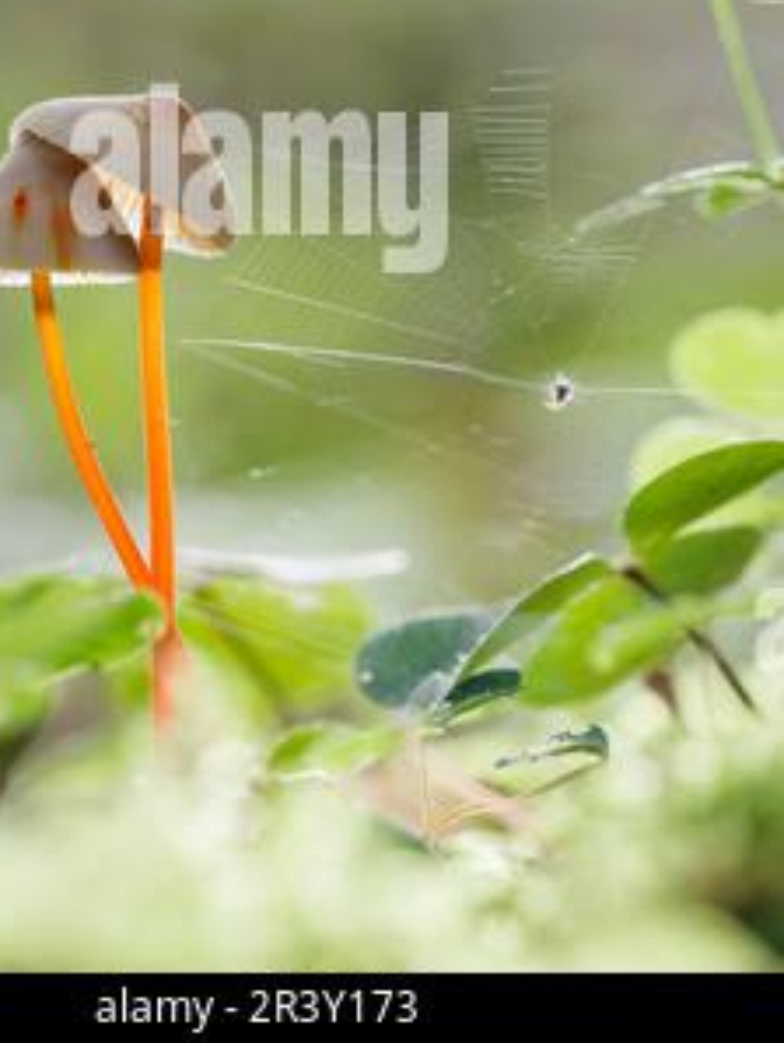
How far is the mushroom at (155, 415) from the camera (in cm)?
78.8
